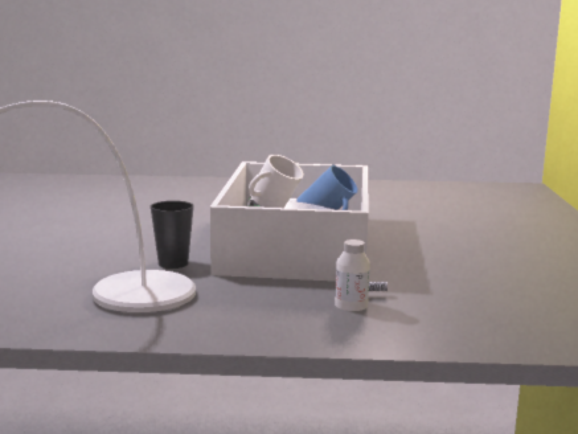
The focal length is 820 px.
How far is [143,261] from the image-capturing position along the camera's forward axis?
1.261 m

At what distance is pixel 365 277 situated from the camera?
4.042 ft

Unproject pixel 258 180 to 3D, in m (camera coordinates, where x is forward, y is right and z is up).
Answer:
(1.421, -0.053, 0.063)

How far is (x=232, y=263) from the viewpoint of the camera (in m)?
1.375

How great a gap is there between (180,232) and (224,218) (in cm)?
8.9

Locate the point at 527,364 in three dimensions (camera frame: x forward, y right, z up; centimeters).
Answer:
(107.1, 30.9, -19.1)

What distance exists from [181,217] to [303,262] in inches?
8.67

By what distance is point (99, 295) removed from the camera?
1.230 metres

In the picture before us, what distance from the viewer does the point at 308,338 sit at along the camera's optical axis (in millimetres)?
1137

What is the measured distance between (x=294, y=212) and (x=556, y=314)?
43.3cm

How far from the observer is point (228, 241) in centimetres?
136.5

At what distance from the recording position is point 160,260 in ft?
4.639

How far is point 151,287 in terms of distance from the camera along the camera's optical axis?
1266 millimetres

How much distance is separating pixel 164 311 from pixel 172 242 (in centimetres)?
20.1

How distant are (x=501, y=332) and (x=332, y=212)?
1.090 feet

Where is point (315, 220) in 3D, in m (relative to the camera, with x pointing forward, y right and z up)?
(1.342, 0.043, -0.005)

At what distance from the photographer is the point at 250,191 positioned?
1.431 m

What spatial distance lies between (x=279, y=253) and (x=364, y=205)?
0.163 m
